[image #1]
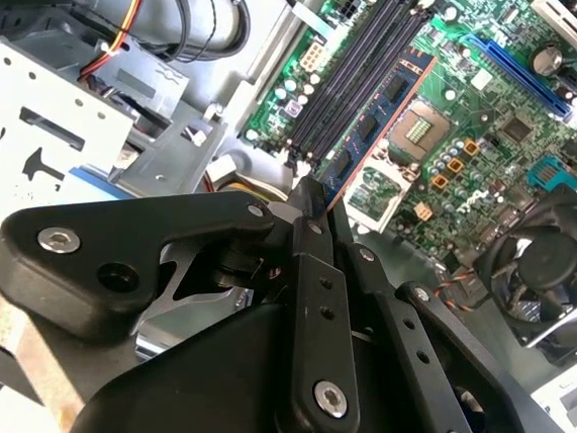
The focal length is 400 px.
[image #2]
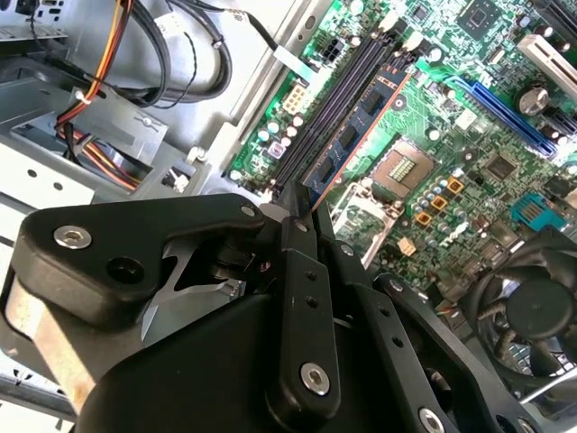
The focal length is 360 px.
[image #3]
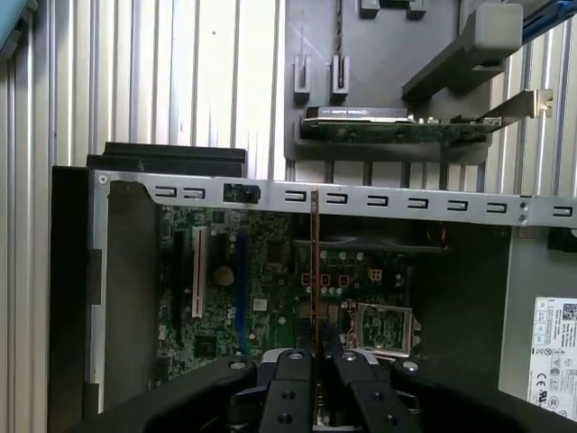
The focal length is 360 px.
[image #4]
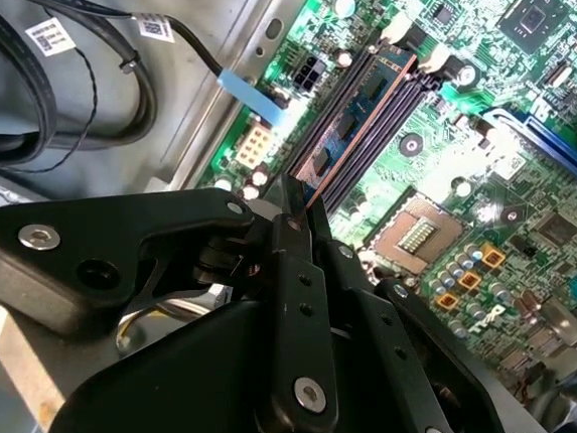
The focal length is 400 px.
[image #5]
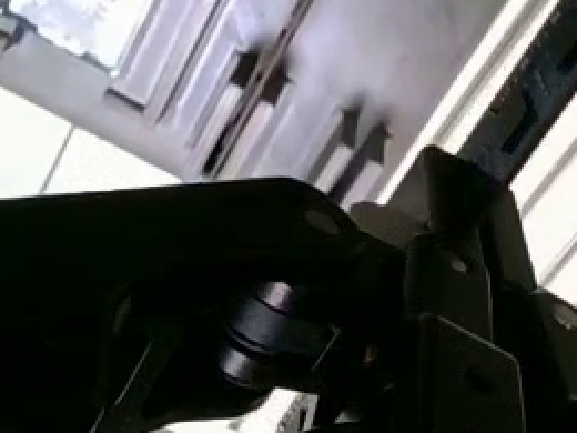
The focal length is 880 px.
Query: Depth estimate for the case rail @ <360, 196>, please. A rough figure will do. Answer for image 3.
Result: 191 mm.
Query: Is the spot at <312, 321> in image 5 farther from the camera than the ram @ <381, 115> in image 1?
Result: No.
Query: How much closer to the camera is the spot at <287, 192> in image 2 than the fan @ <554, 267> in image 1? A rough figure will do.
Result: 109 mm.
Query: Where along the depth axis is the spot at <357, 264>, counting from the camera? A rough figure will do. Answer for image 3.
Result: 353 mm.
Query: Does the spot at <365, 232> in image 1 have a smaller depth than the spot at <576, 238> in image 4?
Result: No.
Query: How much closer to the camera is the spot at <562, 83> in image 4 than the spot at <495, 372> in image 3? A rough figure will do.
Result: 30 mm.
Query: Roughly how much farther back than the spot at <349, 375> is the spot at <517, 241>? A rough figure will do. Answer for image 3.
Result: 105 mm.
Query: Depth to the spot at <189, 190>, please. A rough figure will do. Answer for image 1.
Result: 218 mm.
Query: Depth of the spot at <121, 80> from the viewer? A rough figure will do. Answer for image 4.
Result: 192 mm.
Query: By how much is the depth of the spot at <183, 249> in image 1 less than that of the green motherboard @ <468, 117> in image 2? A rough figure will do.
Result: 180 mm.
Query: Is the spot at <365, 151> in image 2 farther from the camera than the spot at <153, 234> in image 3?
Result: No.
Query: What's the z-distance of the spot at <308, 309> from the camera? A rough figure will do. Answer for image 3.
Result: 351 mm.
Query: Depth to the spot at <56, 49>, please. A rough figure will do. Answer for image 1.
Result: 250 mm.
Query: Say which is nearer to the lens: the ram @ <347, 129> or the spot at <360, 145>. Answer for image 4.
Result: The ram @ <347, 129>.
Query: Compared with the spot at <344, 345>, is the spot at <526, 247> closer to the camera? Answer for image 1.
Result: No.
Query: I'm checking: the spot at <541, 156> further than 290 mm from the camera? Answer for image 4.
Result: No.
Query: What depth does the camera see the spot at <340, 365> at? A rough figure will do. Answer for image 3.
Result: 112 mm.
